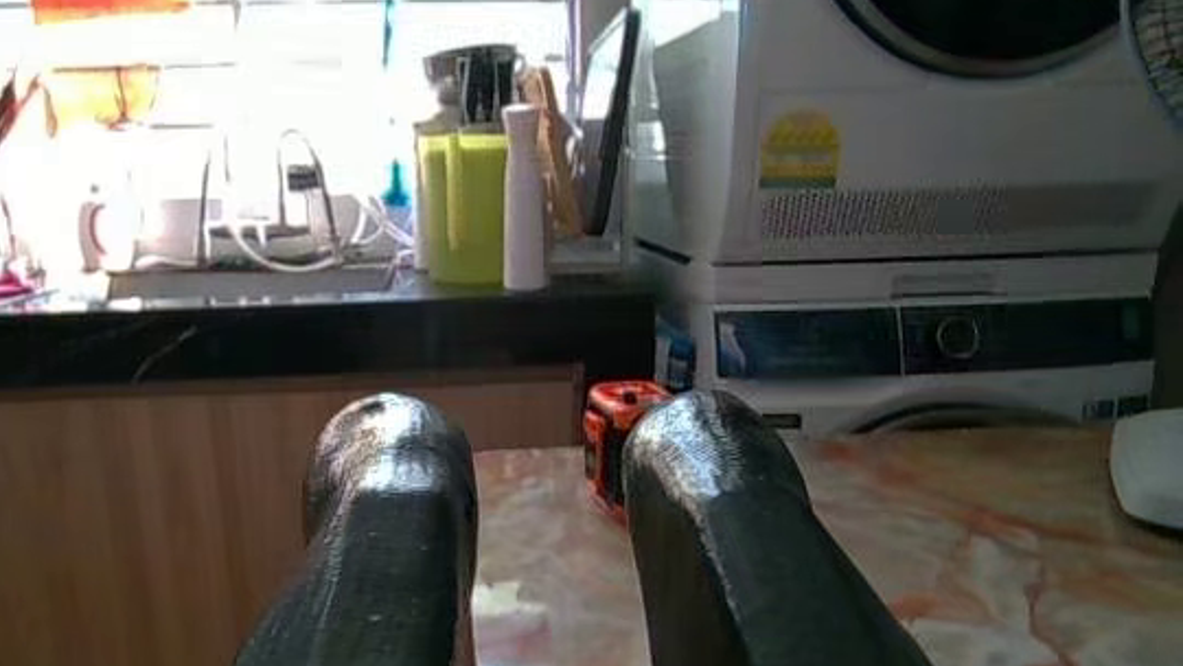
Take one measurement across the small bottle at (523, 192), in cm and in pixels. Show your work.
Actual size ≈ 22.6 cm
Opposite edges: (523, 106), (525, 290)
Size in the image = √((525 - 523)² + (290 - 106)²) = 184 px
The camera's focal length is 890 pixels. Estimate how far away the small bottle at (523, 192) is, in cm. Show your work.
Depth = focal length × actual size / size in the image = 890 × 22.6 / 184 = 109.3 cm
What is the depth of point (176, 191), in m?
1.458
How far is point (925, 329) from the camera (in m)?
0.996
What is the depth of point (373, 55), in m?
1.438
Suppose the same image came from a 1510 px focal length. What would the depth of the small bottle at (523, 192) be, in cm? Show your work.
Depth = focal length × actual size / size in the image = 1510 × 22.6 / 184 = 185.5 cm
